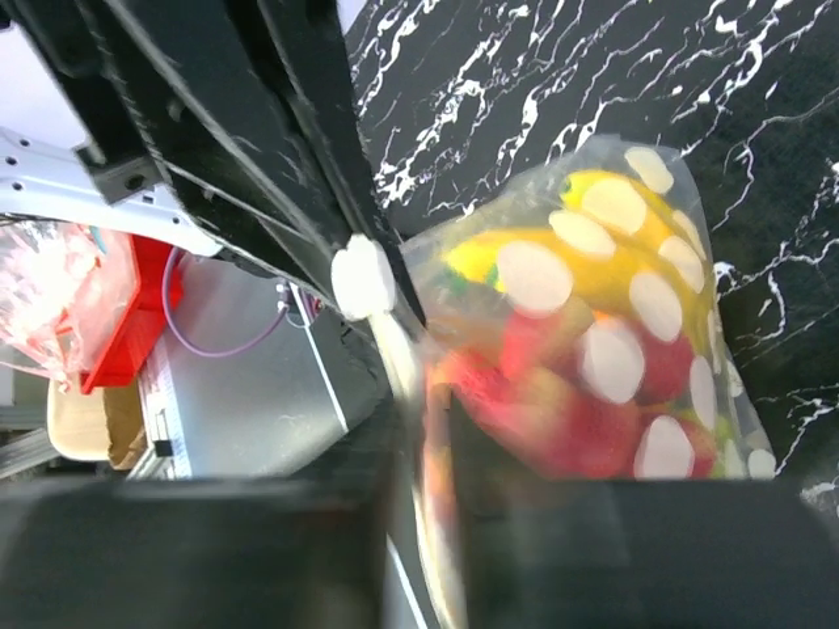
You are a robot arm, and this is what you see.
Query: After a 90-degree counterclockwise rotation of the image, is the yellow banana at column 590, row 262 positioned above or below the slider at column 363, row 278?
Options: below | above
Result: above
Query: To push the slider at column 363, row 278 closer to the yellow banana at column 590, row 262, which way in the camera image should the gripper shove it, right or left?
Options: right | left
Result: right
